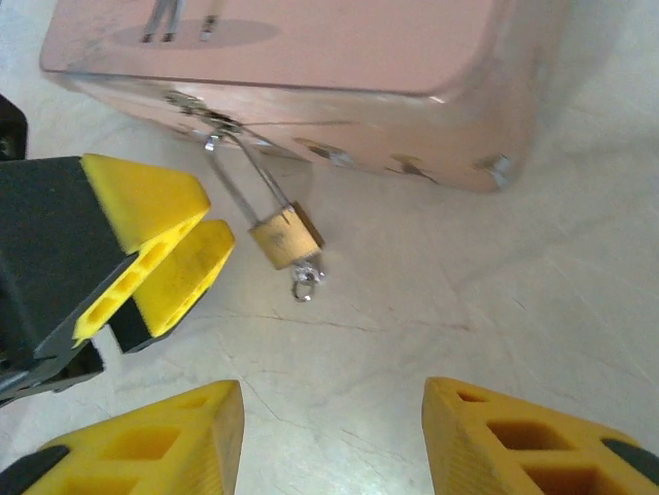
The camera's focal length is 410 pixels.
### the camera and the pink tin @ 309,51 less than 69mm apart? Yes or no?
no

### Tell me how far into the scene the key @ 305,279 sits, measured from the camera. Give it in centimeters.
21.4cm

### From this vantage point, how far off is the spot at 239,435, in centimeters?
9.2cm

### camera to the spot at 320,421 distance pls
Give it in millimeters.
196mm

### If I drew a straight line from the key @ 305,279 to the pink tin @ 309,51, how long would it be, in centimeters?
11.8cm

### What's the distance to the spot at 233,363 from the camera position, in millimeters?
228mm

